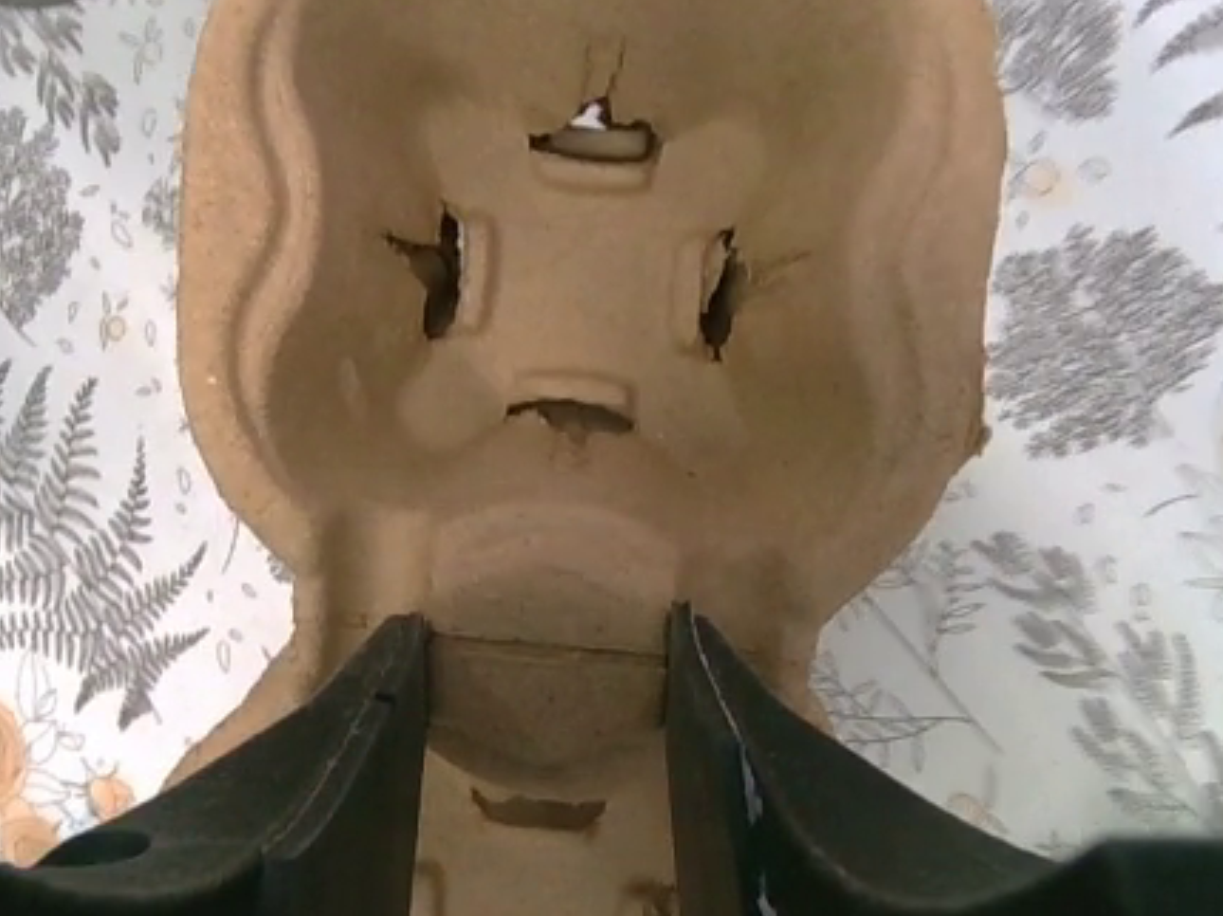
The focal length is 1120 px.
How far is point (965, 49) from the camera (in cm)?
14.2
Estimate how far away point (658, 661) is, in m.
0.15
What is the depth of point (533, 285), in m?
0.18
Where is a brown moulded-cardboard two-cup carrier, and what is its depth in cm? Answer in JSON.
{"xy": [595, 143], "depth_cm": 18.2}
